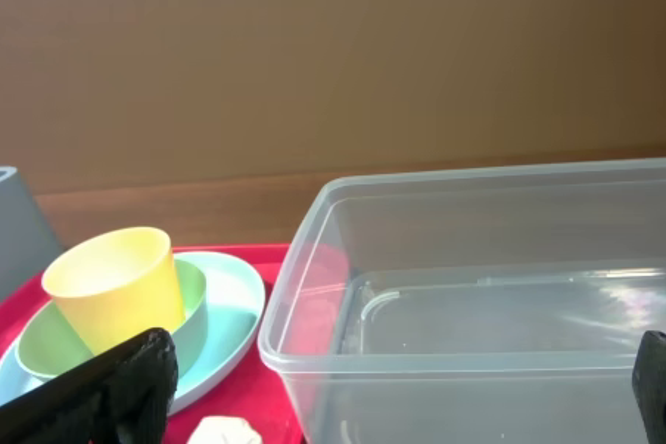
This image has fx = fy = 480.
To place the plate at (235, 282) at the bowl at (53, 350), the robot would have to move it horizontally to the left in the image.
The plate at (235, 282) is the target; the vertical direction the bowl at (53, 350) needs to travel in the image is up.
